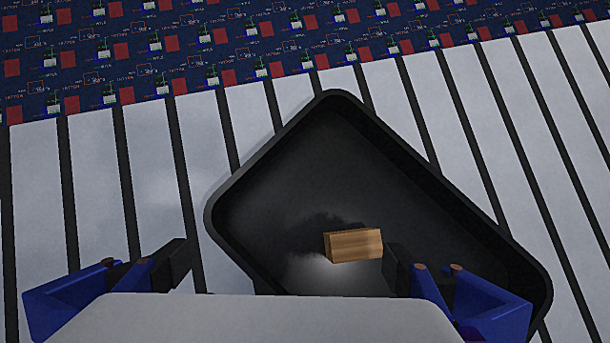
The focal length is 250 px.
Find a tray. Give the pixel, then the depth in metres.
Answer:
(351, 192), 0.241 metres

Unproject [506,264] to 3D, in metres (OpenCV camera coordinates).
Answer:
(0.189, 0.087, 0.234)

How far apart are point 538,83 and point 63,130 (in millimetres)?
498

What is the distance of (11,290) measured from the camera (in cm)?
20.6

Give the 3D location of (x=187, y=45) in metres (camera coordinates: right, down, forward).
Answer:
(-0.471, -0.506, 1.002)

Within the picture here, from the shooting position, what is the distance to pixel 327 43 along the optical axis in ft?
3.461

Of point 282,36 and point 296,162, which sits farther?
point 282,36

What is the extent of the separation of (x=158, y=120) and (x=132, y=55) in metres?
0.989

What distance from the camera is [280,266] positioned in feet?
0.732

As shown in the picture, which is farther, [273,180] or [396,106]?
[396,106]

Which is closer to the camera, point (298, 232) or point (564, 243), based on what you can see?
point (298, 232)

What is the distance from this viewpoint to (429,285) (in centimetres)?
9.2

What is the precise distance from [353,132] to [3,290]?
0.329m

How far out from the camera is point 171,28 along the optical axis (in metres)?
1.010

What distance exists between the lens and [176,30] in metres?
1.010

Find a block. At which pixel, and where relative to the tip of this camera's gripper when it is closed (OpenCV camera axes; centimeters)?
(353, 245), offset (4.8, 1.4, 6.6)

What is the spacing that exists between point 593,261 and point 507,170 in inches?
4.73

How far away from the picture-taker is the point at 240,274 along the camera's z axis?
0.222 m

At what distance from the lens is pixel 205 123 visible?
0.246m
